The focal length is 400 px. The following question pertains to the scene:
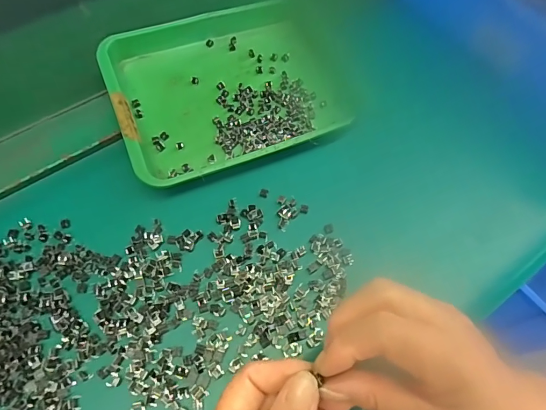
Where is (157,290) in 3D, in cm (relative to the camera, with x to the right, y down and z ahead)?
(-8.5, 6.3, 29.3)

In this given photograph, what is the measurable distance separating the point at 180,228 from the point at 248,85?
0.155 m

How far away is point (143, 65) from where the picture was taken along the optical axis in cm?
38.8

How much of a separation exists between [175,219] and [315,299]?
128 millimetres

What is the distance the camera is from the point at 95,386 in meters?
0.262

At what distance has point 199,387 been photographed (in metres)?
0.263

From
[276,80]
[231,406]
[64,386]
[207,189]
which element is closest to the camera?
[231,406]

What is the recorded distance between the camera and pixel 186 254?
0.309 meters

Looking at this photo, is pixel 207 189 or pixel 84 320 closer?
pixel 84 320

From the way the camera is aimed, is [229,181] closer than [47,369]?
No

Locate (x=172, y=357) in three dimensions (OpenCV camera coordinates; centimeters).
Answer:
(-6.8, 10.3, 27.1)

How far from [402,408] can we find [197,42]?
14.33 inches

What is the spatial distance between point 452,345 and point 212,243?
18.8cm

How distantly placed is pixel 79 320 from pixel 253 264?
0.421 ft

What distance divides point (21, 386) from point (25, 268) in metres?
0.084

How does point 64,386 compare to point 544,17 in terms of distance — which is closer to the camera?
point 64,386

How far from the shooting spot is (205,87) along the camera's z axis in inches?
15.10

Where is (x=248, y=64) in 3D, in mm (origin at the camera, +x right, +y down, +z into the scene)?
(-24, -138, 397)

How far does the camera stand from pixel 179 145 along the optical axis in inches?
13.83

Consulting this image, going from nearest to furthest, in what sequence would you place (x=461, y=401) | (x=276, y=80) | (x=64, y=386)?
(x=461, y=401) → (x=64, y=386) → (x=276, y=80)

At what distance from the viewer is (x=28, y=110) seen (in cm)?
38.3

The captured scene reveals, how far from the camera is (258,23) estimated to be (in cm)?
41.7

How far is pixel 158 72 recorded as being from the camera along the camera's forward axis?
388 millimetres
